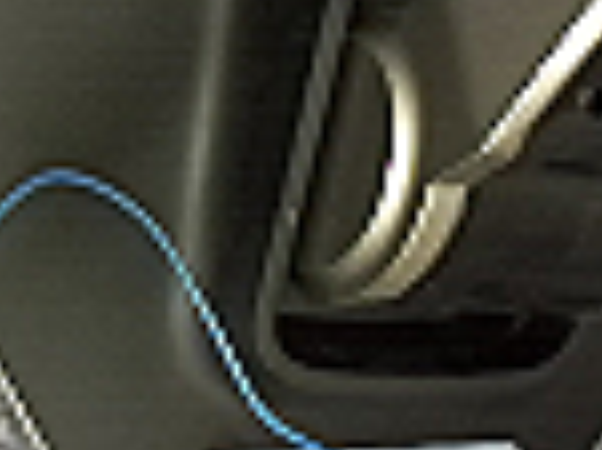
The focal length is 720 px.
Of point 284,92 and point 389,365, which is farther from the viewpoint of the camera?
point 389,365

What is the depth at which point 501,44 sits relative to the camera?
26.5 cm

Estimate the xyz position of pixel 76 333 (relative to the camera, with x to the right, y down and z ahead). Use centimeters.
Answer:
(-10.2, 4.9, 31.3)

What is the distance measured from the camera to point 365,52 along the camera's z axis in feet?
0.999

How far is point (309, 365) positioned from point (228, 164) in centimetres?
10.6

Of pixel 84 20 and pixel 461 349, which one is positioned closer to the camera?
pixel 84 20

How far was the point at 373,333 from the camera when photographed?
1.379 feet

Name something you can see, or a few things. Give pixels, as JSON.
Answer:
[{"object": "blue cable", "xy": [60, 180]}]

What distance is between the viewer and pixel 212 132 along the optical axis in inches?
12.88

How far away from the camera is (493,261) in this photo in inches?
12.24

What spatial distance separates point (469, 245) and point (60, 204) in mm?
169

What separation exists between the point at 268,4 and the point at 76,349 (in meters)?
0.173

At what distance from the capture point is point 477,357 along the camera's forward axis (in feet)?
1.408

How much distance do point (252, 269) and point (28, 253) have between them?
10.0 centimetres

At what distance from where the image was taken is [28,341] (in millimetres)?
302

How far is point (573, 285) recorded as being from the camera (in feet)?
1.123

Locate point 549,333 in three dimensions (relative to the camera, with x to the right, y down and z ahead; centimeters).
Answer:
(14.1, 6.4, 44.7)

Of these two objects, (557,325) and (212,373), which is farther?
(557,325)
